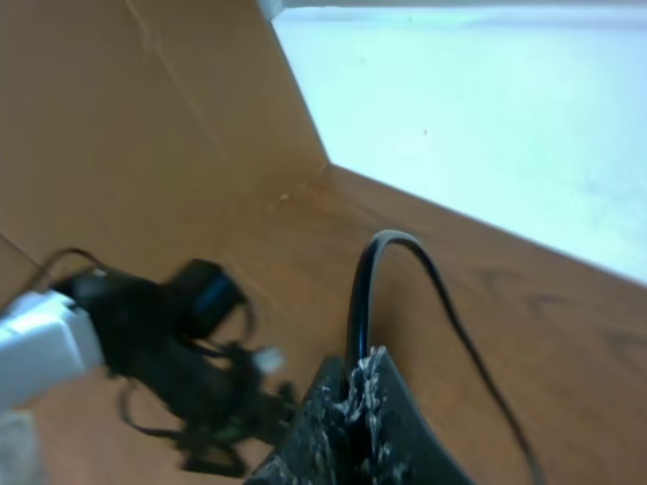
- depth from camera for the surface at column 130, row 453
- 69.9 centimetres
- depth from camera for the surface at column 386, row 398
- 7.5 centimetres
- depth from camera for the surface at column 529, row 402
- 53.1 centimetres
